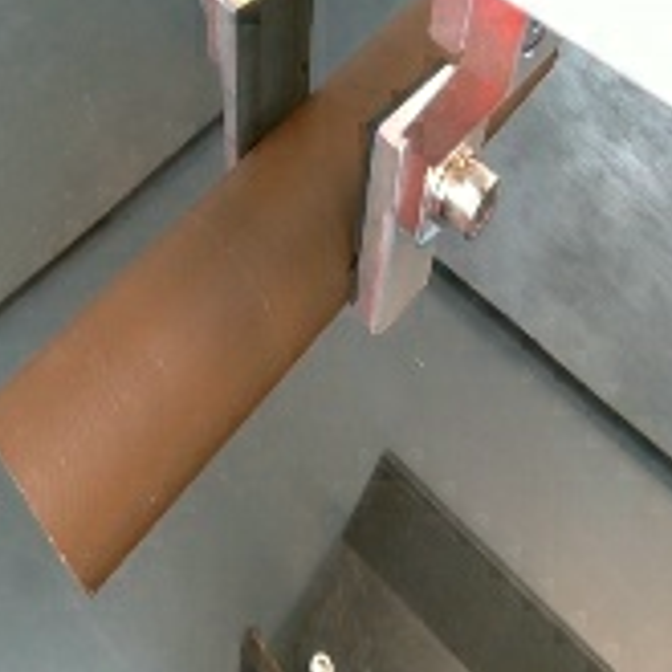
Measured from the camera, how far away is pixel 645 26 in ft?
0.23

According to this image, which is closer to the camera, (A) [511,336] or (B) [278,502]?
(B) [278,502]

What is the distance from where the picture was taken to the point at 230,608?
0.966ft

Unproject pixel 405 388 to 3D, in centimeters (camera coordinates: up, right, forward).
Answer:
(-2.3, 3.9, 36.6)

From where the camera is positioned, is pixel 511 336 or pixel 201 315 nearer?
pixel 201 315

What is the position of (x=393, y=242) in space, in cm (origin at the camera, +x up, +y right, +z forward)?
(1.3, 1.1, 12.5)

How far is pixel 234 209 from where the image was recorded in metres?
0.13

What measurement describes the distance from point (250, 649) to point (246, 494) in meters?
0.11

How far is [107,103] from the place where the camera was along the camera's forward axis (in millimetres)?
380

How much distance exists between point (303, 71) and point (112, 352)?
0.225 ft

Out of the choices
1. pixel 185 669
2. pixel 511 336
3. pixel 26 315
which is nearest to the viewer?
pixel 185 669

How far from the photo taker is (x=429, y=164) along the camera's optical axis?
114mm

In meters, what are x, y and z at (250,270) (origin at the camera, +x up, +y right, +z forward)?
(0.010, -0.017, 0.128)

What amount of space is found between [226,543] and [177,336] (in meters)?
0.21

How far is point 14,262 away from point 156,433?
27.9 centimetres

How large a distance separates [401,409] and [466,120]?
25.3 cm

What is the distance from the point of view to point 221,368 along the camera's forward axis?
0.12 m

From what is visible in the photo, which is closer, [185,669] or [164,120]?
[185,669]

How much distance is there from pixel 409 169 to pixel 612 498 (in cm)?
29.1

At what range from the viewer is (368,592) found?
11.87 inches

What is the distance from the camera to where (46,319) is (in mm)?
350

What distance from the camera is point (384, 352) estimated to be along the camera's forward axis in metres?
0.38

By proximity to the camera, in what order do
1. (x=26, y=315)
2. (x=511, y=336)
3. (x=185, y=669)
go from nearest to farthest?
(x=185, y=669) < (x=26, y=315) < (x=511, y=336)
